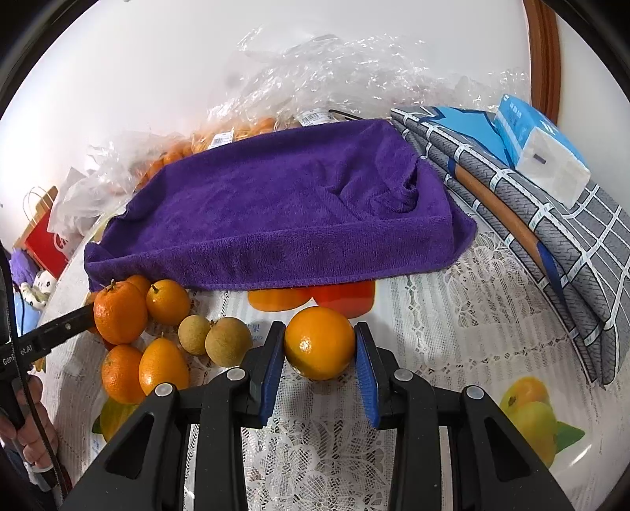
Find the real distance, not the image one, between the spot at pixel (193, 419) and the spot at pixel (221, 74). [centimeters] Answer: 51.7 centimeters
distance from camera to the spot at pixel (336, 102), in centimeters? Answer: 30.1 centimeters
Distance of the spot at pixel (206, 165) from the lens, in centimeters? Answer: 29.0 centimeters
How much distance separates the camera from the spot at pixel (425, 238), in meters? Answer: 0.128 meters
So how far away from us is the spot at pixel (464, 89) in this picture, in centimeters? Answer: 28.9 centimeters
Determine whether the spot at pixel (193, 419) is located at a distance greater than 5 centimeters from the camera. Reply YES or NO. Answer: YES
